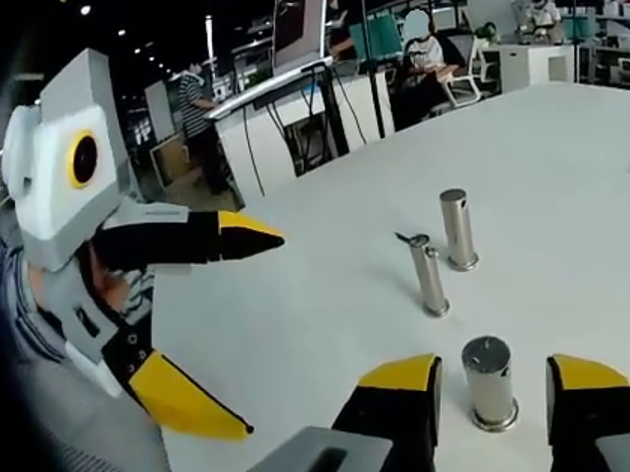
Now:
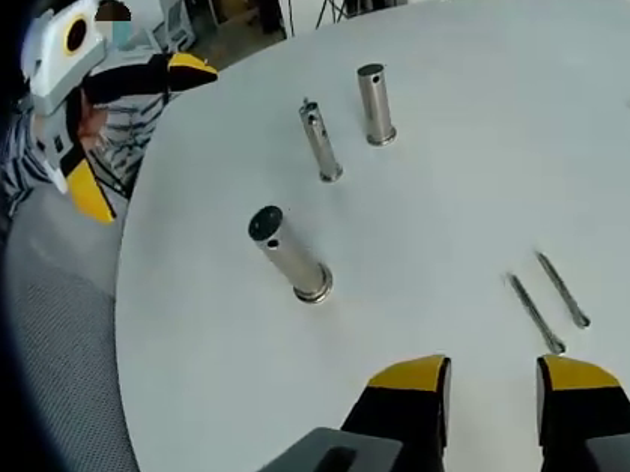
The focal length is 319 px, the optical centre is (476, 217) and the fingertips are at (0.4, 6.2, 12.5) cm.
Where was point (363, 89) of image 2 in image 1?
[446, 215]
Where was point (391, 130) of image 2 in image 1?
[473, 254]
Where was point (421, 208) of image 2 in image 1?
[547, 308]
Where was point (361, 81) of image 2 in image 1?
[445, 208]
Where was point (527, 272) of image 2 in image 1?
out of view
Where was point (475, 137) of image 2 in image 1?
[545, 237]
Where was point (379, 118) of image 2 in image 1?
[463, 242]
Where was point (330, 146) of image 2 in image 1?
[437, 278]
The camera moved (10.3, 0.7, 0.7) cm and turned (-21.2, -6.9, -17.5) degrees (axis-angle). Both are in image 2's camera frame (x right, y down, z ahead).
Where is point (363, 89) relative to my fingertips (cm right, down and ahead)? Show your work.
Same point in image 1: (446, 215)
Lens distortion: too large to triangulate
Depth by eye ≈ 20.5 cm
Right of the camera ≈ -8.1 cm
Down from the camera ≈ -9.2 cm
From the fingertips = (right, down, depth) - fingertips = (-8.1, -9.2, 20.5) - (0.4, 6.2, 12.5) = (-8.5, -15.4, 8.0) cm
Would the fingertips close on that exact spot? no
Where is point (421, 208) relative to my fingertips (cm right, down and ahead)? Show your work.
Same point in image 1: (547, 308)
Lens distortion: small
Without the rotation = (547, 308) rotated by (21.2, 6.9, 17.5) degrees = (571, 213)
Parallax in x = 571 - 421 = 150 px
Pixels from centre = 571 - 476 = 95 px
Depth = (focal length × move right - pixels from centre × move ahead) / parallax = (319 × 10.3 - 95 × 0.7) / 150 = (3285.7 - 66.5) / 150 = 3219.2 / 150 = 21.5 cm
Right of the camera = (x - centre x) × depth / focal length = (421 - 476) × 21.5 / 319 = -3.7 cm
Down from the camera = (y - centre y) × depth / focal length = (208 - 217) × 21.5 / 319 = -0.6 cm
From the fingertips = (right, down, depth) - fingertips = (-3.7, -0.6, 21.5) - (0.4, 6.2, 12.5) = (-4.1, -6.8, 9.0) cm
Would the fingertips close on that exact spot? no
